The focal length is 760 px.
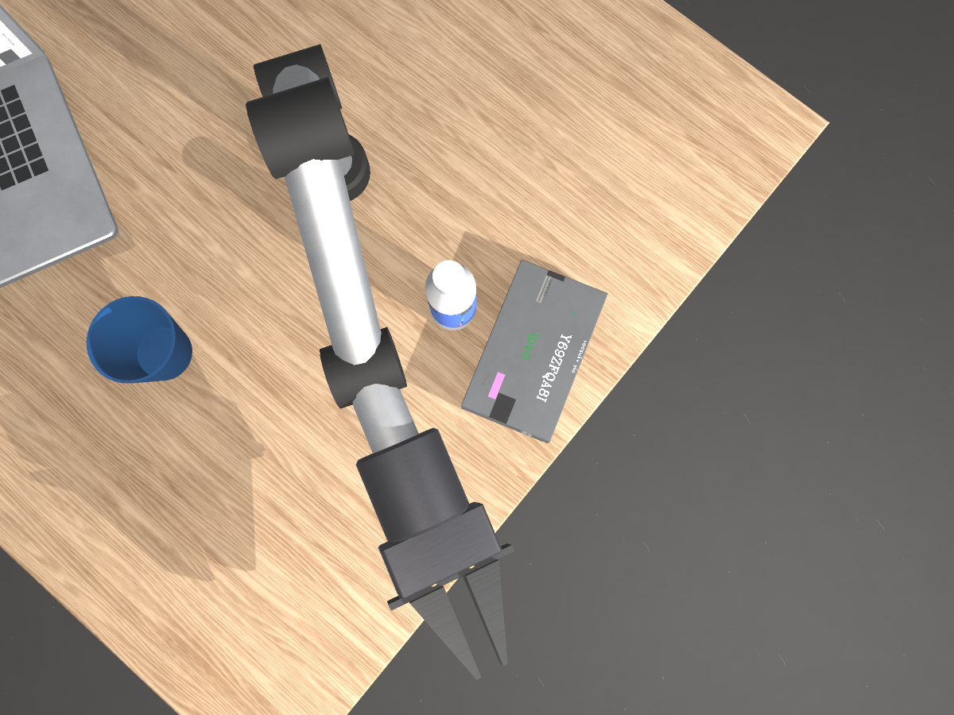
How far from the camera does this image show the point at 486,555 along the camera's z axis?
0.623 metres

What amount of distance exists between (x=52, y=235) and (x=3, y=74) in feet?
0.659

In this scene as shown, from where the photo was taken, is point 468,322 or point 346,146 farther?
point 468,322

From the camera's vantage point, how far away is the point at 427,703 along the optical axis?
1388mm

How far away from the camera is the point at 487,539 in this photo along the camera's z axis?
0.625 m

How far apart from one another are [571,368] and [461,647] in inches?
11.47

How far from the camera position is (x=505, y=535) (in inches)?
56.53

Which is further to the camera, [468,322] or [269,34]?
[269,34]

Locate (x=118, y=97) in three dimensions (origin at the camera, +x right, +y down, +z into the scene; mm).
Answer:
(-405, -294, 853)

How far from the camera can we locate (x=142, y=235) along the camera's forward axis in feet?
2.713

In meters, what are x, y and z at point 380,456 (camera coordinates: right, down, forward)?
(-0.077, 0.079, 0.603)

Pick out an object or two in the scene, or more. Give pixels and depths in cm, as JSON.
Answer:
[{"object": "cup", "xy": [137, 342], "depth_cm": 80.1}, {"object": "bottle", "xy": [451, 295], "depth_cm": 69.5}]

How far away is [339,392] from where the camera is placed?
0.618 m

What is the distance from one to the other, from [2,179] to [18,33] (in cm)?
15.5

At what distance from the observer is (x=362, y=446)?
0.790m

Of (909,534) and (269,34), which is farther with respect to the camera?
(909,534)

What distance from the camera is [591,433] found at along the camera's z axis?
146.7 cm

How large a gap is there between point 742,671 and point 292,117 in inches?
51.64
